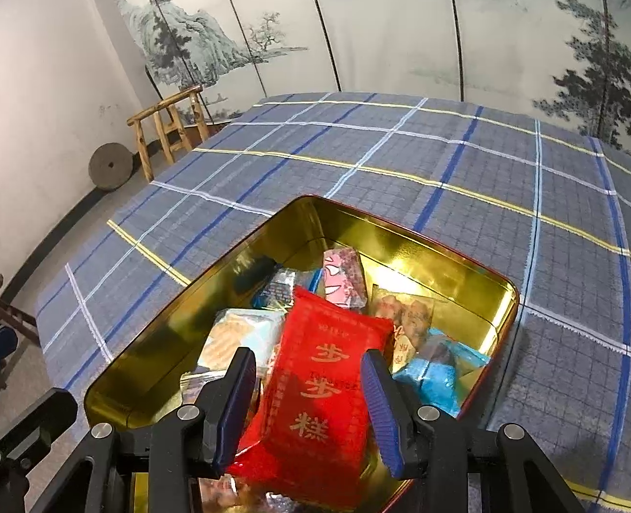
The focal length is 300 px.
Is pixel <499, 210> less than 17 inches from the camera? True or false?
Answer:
True.
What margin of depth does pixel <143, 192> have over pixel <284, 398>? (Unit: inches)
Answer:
13.7
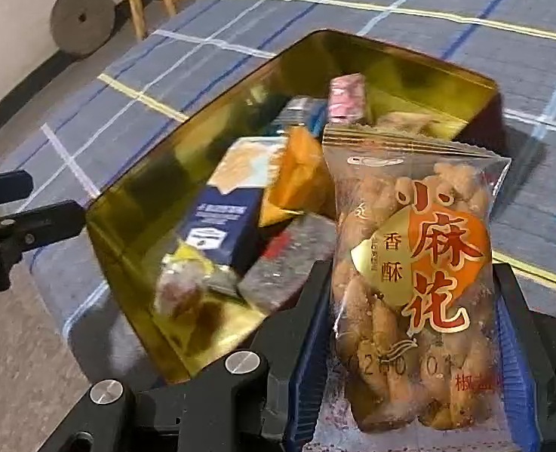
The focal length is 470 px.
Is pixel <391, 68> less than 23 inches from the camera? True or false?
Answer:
True.
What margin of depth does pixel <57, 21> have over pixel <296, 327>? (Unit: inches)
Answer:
100.4
